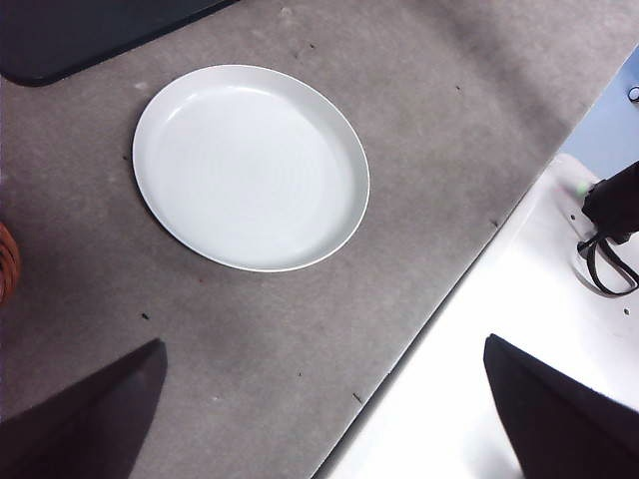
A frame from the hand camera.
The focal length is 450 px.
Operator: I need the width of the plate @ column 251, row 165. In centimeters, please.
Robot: 18.8 centimeters
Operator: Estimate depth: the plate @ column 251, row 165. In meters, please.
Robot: 0.371 meters
